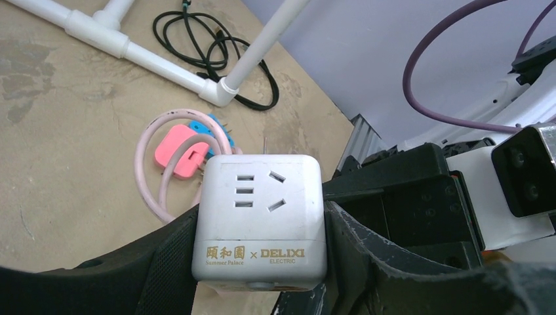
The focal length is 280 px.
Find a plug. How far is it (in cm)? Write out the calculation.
Location: (259, 247)
Edges: (259, 155), (259, 290)
Span in the image = 290 − 155 = 135 px
Actual span ≈ 5.9 cm
Depth = focal length × actual span ÷ span in the image = 280 × 5.9 ÷ 135 = 12.2 cm
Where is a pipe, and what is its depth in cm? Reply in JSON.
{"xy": [271, 33], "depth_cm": 37.1}
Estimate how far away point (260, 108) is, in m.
0.540
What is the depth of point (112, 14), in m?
0.394
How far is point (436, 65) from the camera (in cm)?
65.9
